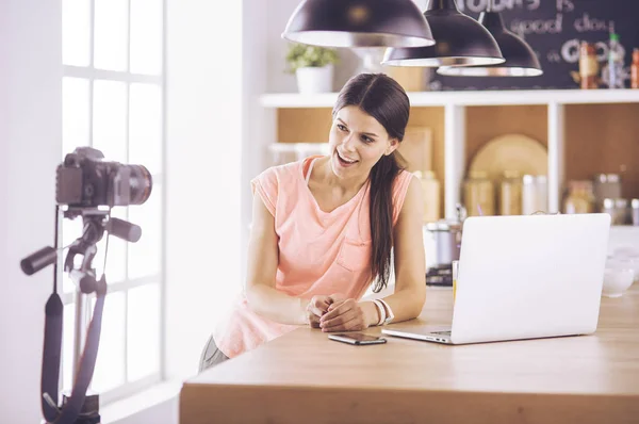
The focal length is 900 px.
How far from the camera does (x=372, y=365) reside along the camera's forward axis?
1.64 meters

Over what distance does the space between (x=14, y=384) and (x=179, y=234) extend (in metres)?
1.53

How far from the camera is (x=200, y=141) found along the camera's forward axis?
4328 millimetres

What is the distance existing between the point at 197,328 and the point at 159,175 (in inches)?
29.8

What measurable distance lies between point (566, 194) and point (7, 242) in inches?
113

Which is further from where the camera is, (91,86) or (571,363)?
(91,86)

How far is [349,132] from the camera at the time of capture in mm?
2359

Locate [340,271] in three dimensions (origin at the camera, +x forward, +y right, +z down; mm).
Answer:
(2369, 54, 155)

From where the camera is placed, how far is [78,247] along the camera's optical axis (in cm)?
155

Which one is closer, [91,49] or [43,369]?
[43,369]

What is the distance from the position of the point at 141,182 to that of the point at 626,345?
41.3 inches

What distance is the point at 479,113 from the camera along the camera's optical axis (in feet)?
15.8

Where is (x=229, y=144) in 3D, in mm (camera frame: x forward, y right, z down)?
(4344, -433, -325)

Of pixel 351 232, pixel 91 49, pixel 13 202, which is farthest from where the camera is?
pixel 91 49

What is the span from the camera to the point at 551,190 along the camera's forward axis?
4.44 metres

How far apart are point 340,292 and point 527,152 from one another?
2.62 m

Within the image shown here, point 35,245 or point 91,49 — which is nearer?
point 35,245

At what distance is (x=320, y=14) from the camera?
197cm

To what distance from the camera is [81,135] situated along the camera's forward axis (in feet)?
11.7

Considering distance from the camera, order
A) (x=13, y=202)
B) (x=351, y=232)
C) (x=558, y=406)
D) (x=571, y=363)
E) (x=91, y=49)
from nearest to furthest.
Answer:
(x=558, y=406)
(x=571, y=363)
(x=351, y=232)
(x=13, y=202)
(x=91, y=49)

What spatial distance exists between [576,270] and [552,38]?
3000 mm

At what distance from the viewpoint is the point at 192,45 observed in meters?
4.32

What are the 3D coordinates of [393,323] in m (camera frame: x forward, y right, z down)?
(2.17, 0.18, 0.27)
